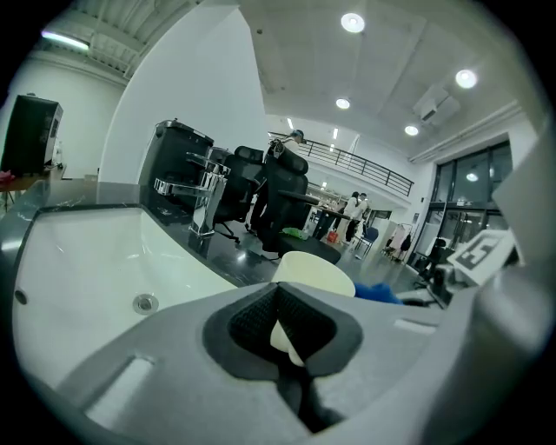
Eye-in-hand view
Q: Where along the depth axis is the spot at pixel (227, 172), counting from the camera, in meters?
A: 0.291 m.
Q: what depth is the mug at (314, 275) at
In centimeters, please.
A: 15.2 cm.
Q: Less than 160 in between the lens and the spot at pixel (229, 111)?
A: Yes.
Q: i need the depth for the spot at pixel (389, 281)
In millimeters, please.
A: 2027 mm.
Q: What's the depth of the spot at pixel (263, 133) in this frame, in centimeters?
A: 317.4 cm.
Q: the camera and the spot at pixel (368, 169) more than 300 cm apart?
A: Yes.
